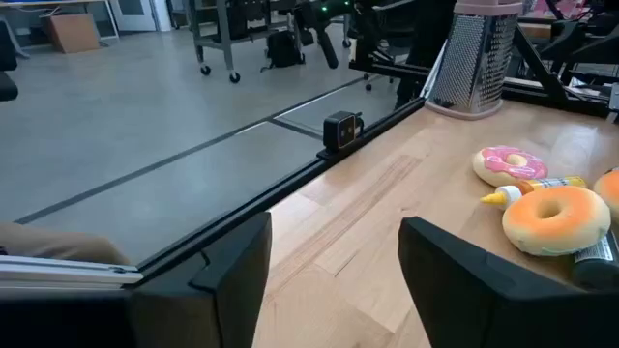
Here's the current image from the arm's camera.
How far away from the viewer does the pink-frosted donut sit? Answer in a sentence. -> The camera sees the pink-frosted donut at a depth of 39.5cm.
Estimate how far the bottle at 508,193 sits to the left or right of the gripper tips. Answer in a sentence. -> The horizontal offset in the image from the tool tip to the bottle at 508,193 is 21.0cm right.
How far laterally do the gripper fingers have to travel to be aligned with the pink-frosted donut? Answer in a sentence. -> The sideways correction needed to align the end effector with the pink-frosted donut is 23.7cm right.
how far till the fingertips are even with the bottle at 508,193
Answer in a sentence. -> Looking down the gripper's axis, the fingertips are behind the bottle at 508,193 by 22.0cm.
